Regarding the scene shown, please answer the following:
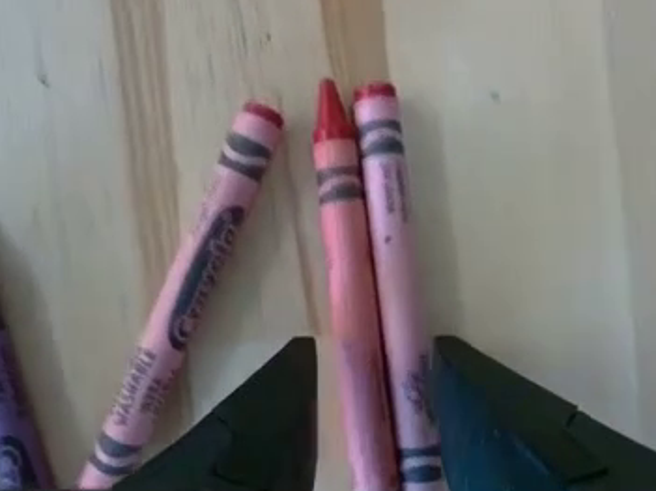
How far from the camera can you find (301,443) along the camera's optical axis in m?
0.079

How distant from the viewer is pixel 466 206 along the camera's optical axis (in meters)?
0.114

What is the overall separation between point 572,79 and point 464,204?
3.2 cm

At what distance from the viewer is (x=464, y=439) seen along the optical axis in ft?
0.286

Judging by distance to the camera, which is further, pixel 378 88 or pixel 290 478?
pixel 378 88

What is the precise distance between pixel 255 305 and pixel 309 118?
0.120 feet

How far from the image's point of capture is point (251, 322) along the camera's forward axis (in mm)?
113

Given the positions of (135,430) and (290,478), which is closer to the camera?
(290,478)

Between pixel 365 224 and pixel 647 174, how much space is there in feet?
0.180

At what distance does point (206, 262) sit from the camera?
4.39 inches

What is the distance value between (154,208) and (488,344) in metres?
0.068

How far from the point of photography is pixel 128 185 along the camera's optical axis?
0.375 ft

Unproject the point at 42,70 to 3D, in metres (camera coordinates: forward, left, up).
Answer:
(0.115, 0.054, 0.033)

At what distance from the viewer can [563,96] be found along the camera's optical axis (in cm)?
11.5

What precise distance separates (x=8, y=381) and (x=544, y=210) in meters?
0.106

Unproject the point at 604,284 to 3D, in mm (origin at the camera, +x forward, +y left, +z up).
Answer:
(114, -52, -7)

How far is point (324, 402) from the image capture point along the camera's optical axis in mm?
113

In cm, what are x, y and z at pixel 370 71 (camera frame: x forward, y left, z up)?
(11.5, -0.8, 3.3)

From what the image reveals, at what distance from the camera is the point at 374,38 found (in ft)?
0.380

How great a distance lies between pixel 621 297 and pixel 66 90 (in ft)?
0.368
